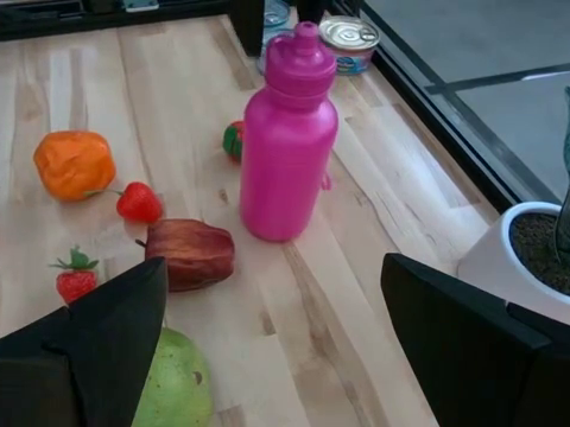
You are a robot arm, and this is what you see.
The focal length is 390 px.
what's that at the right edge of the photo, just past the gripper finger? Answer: a white plant pot
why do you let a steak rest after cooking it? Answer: resting helps the meat hold on to its juices when you cut it.
Work out whether the spot at pixel 189,221 or the spot at pixel 565,157 is the more distant one. Answer: The spot at pixel 189,221.
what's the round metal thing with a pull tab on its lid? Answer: a tin can
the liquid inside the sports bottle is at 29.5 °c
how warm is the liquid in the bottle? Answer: 29.5 °c
How far from the camera would you say the bottle at 287,132 is in m? Roughly is fine. Answer: 0.27 m.
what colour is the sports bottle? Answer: pink
